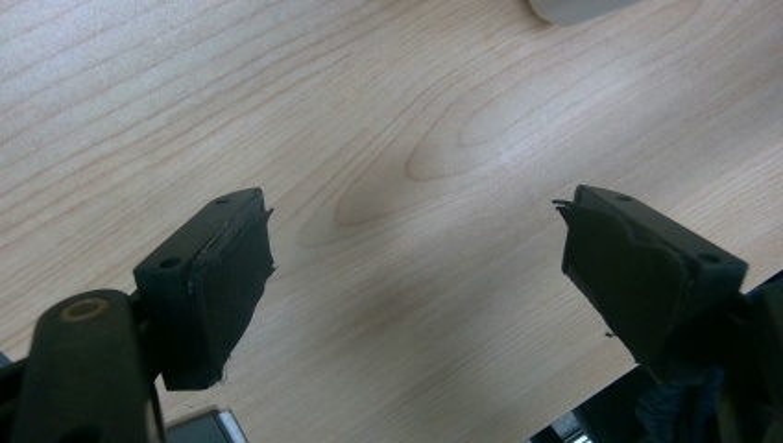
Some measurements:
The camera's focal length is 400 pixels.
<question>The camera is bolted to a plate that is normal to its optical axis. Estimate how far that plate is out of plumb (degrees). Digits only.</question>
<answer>74</answer>
